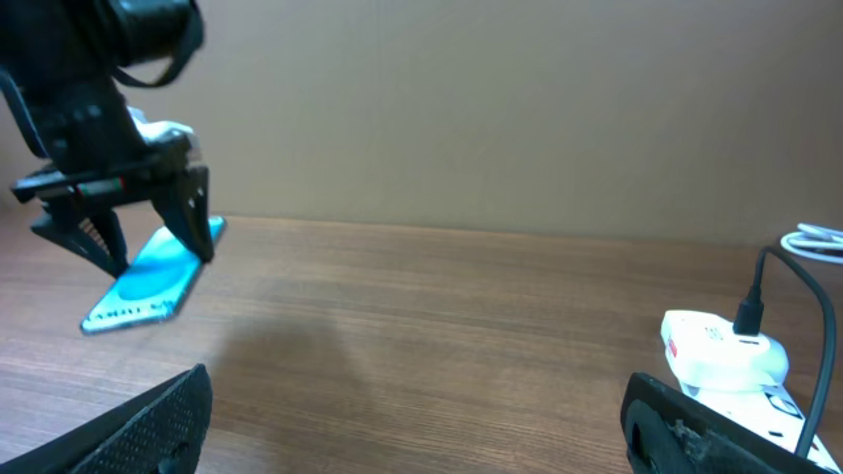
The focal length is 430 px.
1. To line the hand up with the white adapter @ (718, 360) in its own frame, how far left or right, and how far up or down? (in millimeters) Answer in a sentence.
Aligning the claw with the white adapter @ (718, 360) in gripper coordinates takes 207 mm right and 129 mm down.
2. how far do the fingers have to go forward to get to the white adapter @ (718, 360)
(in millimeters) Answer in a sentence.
The approach-axis offset between the TCP and the white adapter @ (718, 360) is 160 mm.
